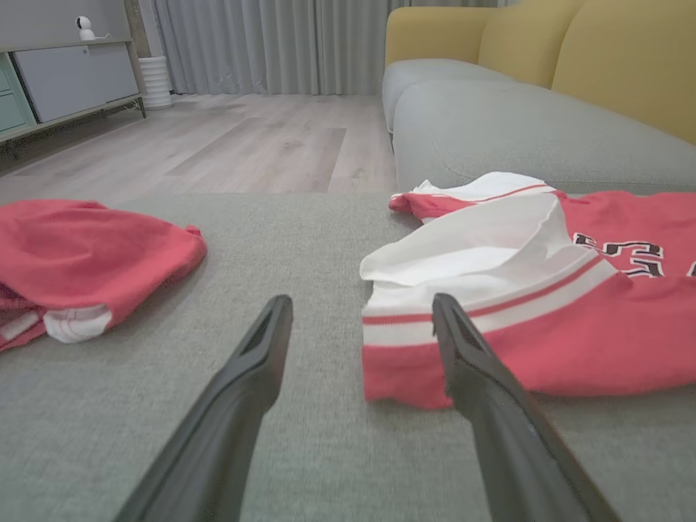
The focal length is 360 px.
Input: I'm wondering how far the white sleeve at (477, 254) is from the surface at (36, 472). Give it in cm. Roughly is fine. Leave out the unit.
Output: 23
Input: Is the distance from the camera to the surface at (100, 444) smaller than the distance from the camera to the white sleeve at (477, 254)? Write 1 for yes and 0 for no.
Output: 1
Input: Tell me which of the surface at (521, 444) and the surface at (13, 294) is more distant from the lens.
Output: surface at (13, 294)
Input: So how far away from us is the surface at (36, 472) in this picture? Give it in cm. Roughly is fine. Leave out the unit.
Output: 14
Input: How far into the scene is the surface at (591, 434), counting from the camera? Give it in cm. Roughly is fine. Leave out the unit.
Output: 14
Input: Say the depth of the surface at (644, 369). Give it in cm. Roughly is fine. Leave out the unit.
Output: 15
